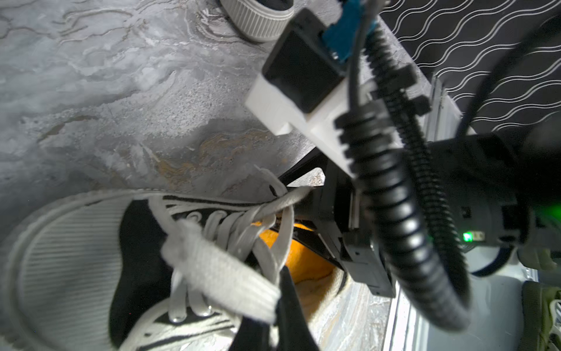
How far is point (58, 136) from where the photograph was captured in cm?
14.6

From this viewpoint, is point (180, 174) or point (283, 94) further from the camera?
point (180, 174)

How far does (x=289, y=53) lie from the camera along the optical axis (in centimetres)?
8.2

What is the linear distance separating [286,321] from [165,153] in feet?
0.541

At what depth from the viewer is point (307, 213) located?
12.3 centimetres

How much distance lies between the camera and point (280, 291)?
7.5cm

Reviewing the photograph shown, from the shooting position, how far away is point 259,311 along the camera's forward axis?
0.066 metres

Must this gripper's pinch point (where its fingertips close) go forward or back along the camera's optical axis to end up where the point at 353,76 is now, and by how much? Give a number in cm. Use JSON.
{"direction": "back", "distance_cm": 2.7}

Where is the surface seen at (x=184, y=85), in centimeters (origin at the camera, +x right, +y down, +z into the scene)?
(-9.1, -7.5, 19.5)

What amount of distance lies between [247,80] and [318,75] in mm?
166

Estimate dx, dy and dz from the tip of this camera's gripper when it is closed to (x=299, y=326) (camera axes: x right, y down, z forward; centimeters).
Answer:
(0.7, -0.4, -3.5)

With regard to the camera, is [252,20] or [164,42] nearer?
[164,42]

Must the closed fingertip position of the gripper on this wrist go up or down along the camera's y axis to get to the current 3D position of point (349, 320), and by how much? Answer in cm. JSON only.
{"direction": "down", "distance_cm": 12.8}

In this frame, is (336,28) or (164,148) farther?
(164,148)

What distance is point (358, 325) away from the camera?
0.247 m

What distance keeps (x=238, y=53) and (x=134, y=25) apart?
0.100 metres

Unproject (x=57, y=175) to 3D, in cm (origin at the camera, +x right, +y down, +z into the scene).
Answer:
(-15.9, 0.7, 14.3)

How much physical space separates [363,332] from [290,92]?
29.9 cm

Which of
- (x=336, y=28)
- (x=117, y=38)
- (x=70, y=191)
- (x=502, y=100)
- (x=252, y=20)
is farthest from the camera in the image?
(x=502, y=100)

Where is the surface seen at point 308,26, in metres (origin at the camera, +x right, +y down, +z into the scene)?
(0.013, -0.053, 0.079)

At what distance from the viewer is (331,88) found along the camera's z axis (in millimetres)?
83

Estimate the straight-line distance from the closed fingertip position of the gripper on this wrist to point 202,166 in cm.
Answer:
12.9

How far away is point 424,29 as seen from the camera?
0.410 m

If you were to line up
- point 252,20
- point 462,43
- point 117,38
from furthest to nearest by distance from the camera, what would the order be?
point 462,43, point 252,20, point 117,38

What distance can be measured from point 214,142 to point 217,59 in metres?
0.090

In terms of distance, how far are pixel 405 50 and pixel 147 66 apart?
0.526 m

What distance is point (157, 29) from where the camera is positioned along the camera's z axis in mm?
192
